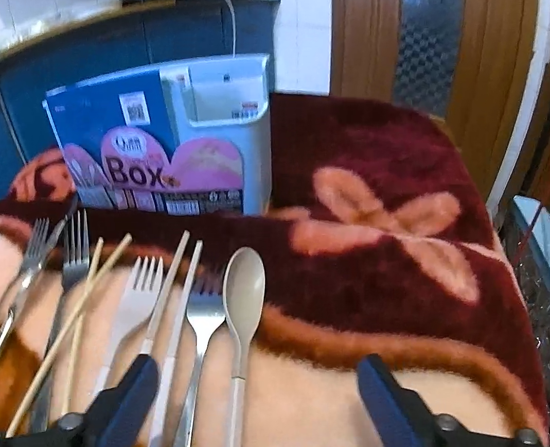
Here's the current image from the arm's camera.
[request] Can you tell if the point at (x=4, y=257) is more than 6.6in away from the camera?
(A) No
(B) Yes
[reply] B
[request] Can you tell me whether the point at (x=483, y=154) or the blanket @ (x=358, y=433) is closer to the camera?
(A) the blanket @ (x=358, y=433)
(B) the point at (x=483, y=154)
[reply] A
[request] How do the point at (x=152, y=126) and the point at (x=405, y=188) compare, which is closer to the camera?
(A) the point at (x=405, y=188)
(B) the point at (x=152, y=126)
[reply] B
